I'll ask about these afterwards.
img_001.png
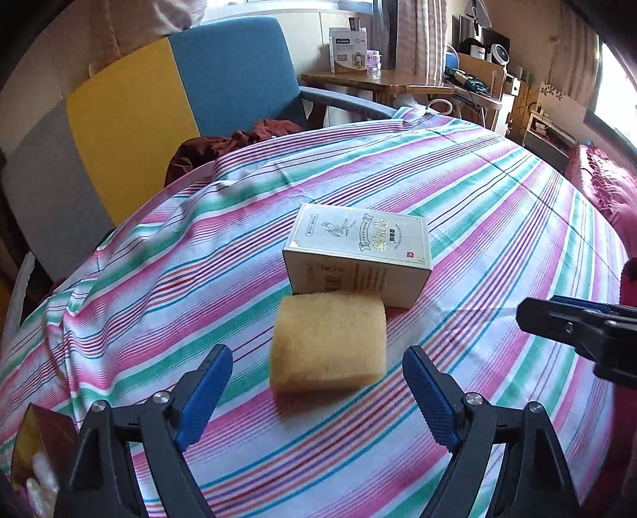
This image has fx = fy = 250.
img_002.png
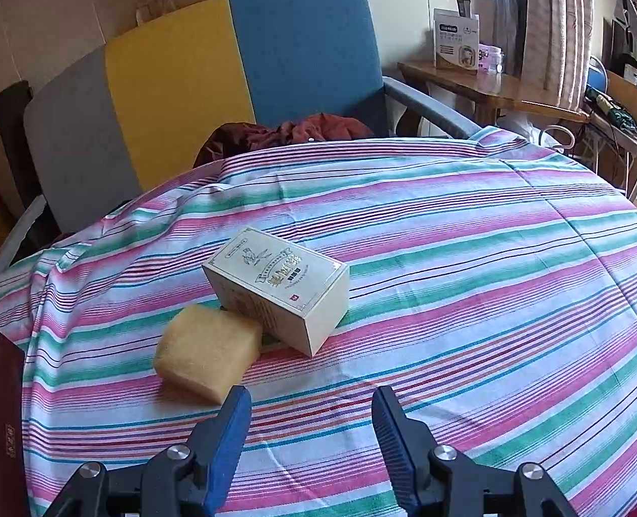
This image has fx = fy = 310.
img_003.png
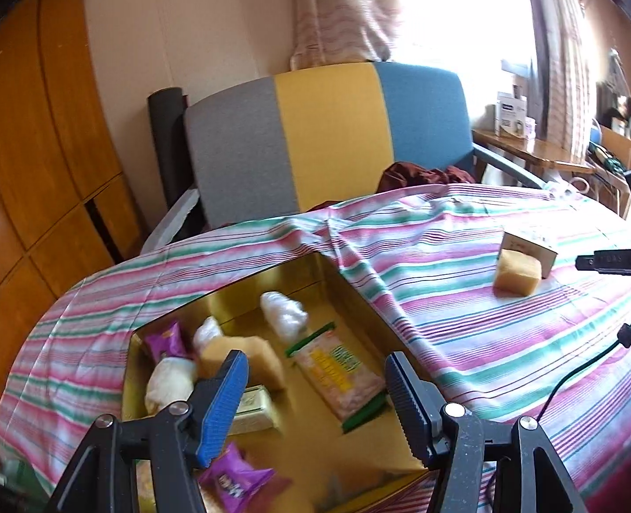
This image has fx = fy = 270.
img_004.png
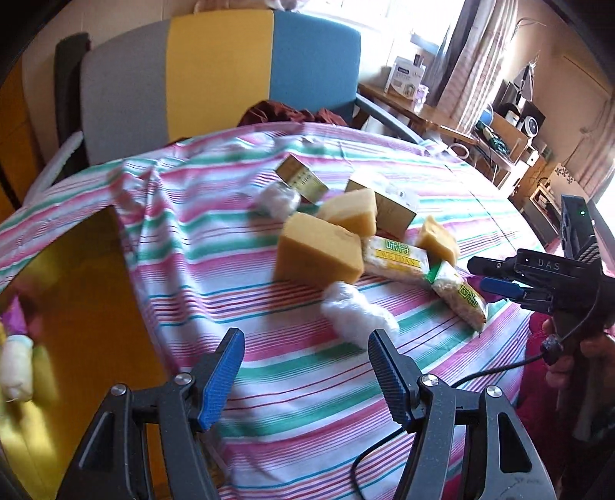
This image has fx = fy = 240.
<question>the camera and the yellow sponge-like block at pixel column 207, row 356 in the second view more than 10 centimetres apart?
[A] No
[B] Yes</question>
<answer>B</answer>
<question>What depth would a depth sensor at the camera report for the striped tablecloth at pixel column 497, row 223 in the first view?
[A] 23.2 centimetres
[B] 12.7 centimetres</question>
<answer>A</answer>
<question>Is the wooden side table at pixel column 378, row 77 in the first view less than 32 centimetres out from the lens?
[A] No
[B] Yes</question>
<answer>A</answer>
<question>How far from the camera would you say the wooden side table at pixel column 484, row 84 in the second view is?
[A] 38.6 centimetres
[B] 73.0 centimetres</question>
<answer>B</answer>
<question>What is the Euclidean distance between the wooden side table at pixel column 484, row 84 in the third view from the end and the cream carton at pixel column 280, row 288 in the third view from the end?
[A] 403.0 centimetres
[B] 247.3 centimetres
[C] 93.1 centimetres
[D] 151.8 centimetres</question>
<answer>C</answer>
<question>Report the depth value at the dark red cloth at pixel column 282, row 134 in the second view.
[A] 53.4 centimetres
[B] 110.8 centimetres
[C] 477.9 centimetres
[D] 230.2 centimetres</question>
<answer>A</answer>
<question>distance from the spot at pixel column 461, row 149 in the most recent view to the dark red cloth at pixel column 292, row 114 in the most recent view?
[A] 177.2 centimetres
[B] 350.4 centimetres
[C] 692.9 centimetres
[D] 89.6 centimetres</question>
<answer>D</answer>
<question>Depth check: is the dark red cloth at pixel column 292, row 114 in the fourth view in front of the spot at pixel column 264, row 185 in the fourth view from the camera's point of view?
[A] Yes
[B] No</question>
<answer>B</answer>
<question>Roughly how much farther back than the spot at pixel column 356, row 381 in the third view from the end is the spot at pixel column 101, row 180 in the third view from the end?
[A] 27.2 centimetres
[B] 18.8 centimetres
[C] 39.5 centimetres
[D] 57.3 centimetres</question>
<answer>D</answer>
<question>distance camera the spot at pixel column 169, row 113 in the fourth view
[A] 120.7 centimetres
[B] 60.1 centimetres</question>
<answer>B</answer>
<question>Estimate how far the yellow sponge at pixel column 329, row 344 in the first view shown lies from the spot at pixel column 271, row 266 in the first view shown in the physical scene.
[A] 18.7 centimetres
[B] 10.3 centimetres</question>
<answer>B</answer>
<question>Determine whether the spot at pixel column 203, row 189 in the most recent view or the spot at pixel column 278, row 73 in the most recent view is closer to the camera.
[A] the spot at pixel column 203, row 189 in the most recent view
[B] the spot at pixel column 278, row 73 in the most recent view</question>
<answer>A</answer>
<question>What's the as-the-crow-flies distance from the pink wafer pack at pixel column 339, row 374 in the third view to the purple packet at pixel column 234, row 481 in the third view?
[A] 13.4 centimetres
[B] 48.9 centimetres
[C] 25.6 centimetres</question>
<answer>A</answer>
